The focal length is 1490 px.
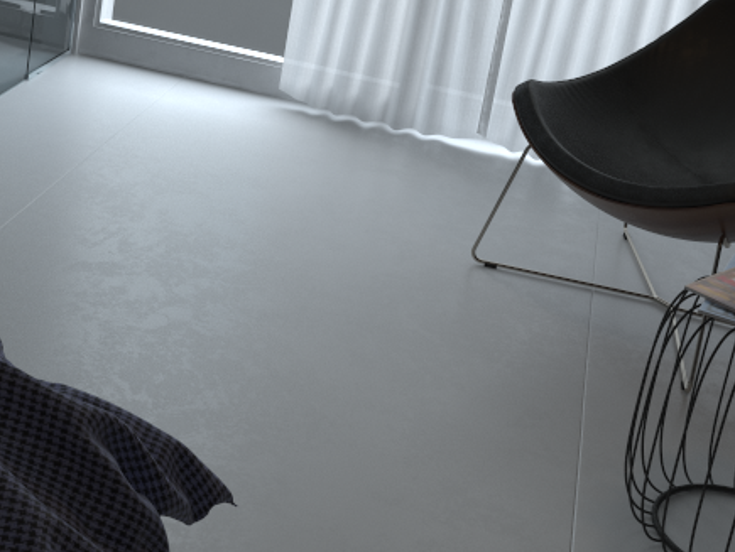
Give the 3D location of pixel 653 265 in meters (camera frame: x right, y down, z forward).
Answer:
(0.72, -0.03, 3.74)

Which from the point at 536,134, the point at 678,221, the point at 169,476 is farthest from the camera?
the point at 536,134

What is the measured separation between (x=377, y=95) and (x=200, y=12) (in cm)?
62

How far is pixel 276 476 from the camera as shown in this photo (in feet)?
8.35

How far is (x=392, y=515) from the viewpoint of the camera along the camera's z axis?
250 centimetres

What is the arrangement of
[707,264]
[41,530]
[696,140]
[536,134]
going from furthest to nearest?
[707,264]
[696,140]
[536,134]
[41,530]

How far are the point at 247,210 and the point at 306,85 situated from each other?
2.91 ft

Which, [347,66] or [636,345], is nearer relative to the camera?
[636,345]

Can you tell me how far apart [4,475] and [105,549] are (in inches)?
5.7

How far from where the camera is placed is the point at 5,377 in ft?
4.72

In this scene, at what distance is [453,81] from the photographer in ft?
14.1

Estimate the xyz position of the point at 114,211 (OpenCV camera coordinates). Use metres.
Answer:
(-0.58, -0.15, 3.46)

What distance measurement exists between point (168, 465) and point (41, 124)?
2.46m

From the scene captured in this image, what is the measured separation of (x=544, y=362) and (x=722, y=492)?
0.51 metres

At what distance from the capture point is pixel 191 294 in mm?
3131

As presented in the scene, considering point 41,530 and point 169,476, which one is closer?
point 41,530

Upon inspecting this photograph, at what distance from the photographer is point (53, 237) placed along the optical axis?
3.27 m

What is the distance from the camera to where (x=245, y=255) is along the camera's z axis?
336 cm

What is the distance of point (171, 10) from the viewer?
450cm

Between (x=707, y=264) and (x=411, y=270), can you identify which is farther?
(x=707, y=264)

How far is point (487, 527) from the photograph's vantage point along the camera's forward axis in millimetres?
2518

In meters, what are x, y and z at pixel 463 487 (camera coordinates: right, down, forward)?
(0.17, 0.36, 2.62)

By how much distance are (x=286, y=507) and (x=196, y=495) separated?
820 millimetres
